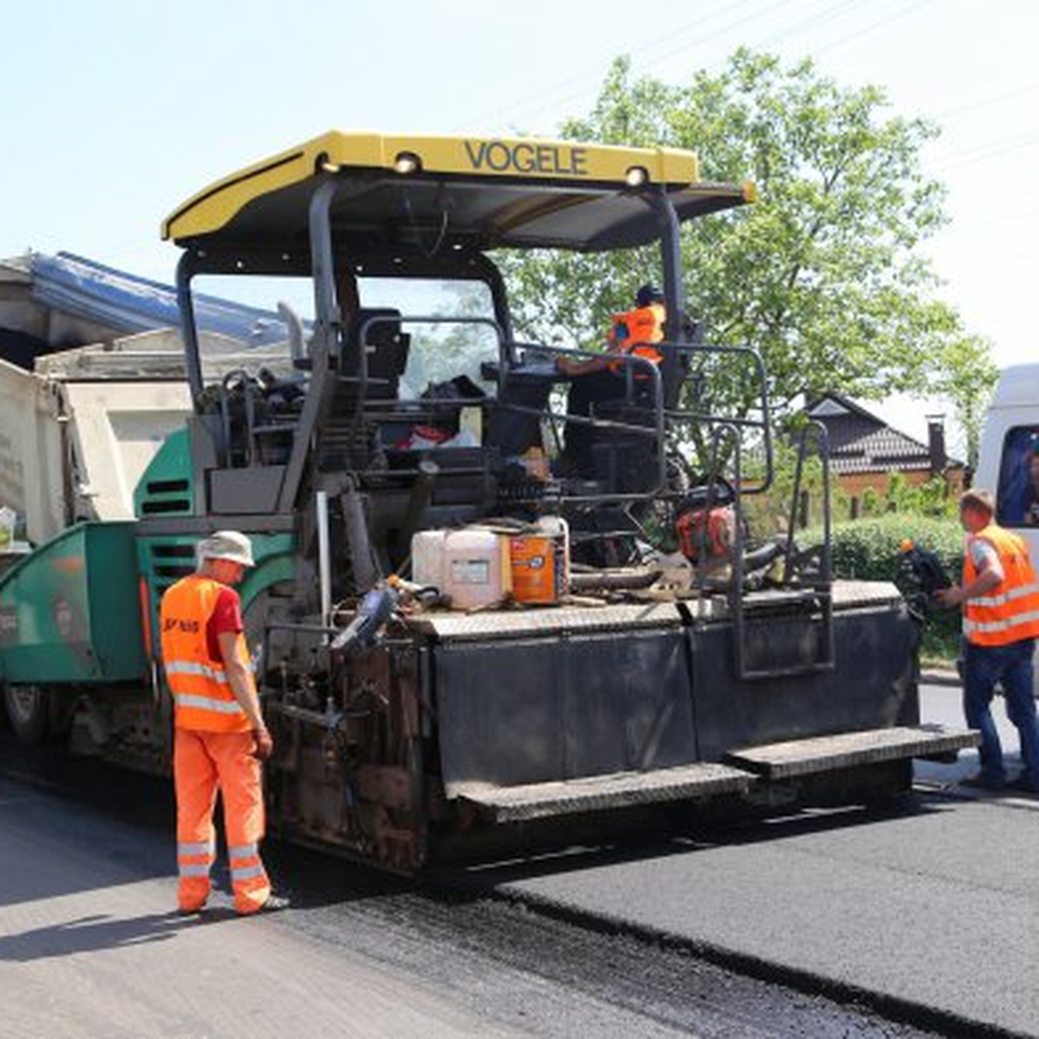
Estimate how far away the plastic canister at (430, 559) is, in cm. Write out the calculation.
Edges: (429, 530), (427, 587)
Real span ≈ 23.3 cm
Span in the image = √((429 − 427)² + (587 − 530)²) = 57 px
Focal length ≈ 1540 px
Distance from the camera = focal length × real span / span in the image = 1540 × 23.3 / 57 = 629.5 cm
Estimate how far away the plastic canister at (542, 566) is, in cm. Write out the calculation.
Edges: (543, 516), (543, 605)
Real span ≈ 36.2 cm
Span in the image = 605 − 516 = 89 px
Distance from the camera = focal length × real span / span in the image = 1540 × 36.2 / 89 = 626.4 cm
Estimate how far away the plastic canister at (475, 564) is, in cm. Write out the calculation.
Edges: (475, 526), (475, 611)
Real span ≈ 34.0 cm
Span in the image = 611 − 526 = 85 px
Distance from the camera = focal length × real span / span in the image = 1540 × 34.0 / 85 = 616.0 cm
